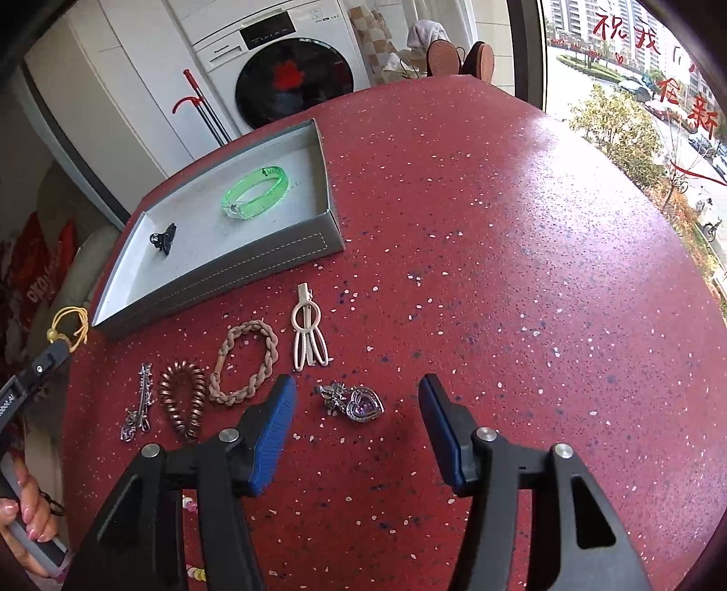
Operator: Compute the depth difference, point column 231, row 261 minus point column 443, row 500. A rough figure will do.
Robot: 78 millimeters
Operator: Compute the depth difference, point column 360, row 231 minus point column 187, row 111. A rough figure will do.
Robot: -610 millimeters
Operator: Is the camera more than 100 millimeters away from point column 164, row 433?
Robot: yep
